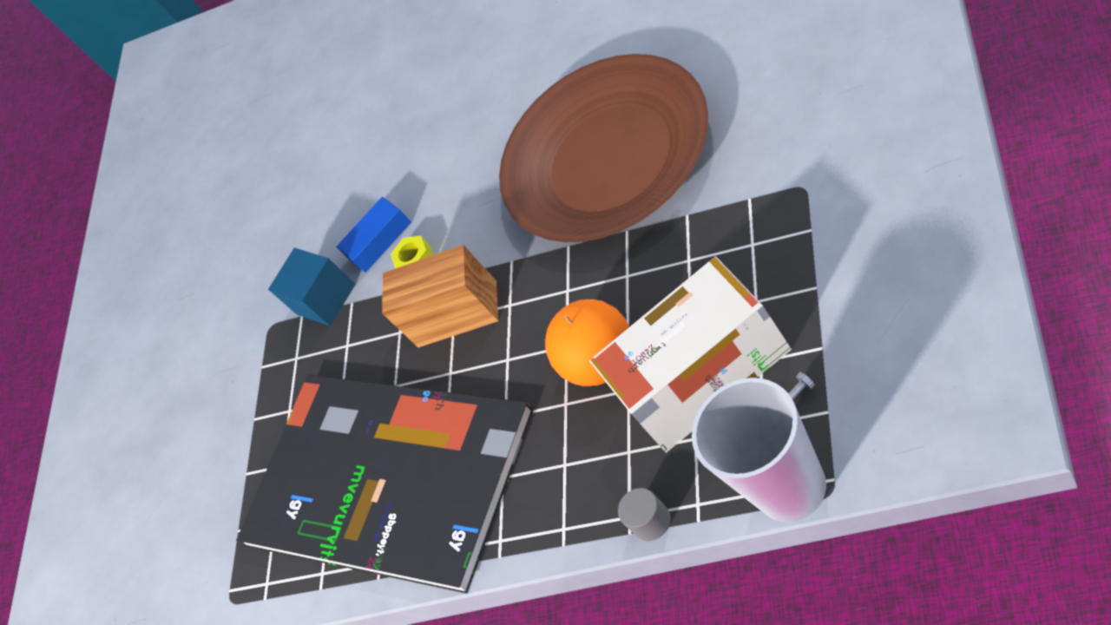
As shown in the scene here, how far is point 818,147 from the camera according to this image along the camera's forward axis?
1188 mm

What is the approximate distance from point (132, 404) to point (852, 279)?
0.686 metres

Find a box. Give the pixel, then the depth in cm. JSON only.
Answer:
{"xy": [689, 351], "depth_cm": 105.9}

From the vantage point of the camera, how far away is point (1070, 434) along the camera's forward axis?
1.691 metres

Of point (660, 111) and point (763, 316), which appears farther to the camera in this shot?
point (660, 111)

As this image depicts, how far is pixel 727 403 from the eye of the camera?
1.002m

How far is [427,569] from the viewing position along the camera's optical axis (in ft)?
3.715

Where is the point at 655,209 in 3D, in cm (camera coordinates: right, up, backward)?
(8.1, 8.3, -120.1)

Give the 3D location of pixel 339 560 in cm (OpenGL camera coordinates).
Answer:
(-17.0, -19.5, -117.4)

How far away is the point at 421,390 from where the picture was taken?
1225 millimetres

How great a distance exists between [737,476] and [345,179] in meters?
0.609

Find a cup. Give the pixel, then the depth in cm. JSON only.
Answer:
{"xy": [752, 441], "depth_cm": 103.4}

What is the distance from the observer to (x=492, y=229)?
51.21 inches

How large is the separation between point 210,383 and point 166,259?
0.180 metres

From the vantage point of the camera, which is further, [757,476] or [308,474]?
[308,474]

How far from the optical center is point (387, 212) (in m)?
1.338

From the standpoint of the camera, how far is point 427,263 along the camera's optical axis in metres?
1.231

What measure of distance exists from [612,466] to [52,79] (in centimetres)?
223.8
